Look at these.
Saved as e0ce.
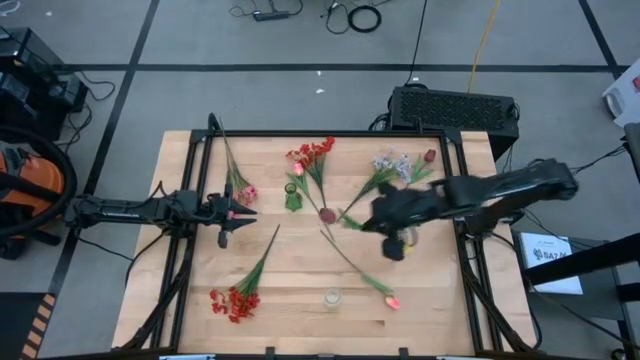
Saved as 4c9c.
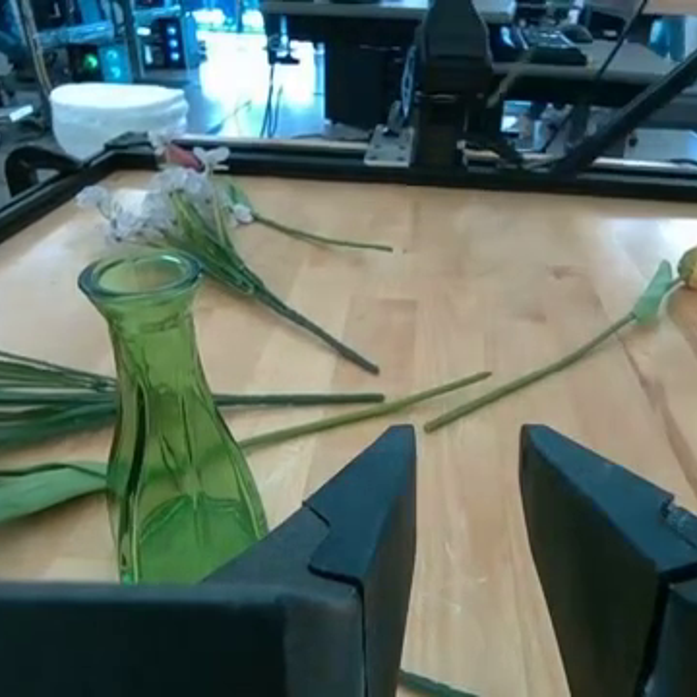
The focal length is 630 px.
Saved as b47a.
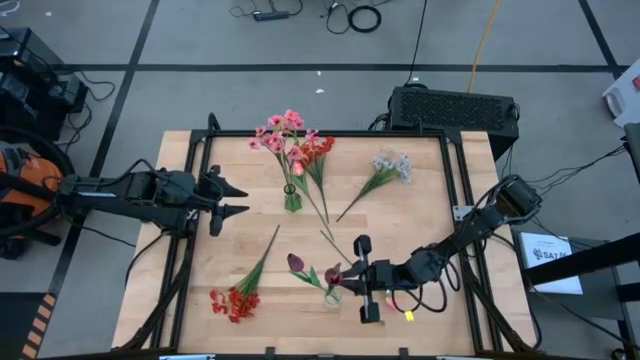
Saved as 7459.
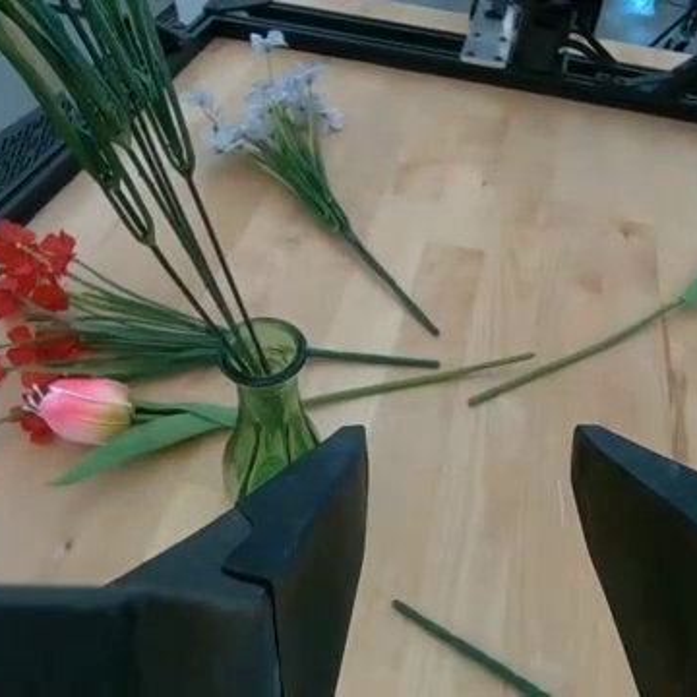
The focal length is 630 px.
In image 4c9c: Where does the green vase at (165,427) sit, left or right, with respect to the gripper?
Hmm, left.
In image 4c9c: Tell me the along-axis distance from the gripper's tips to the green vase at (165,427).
9.2 cm forward.
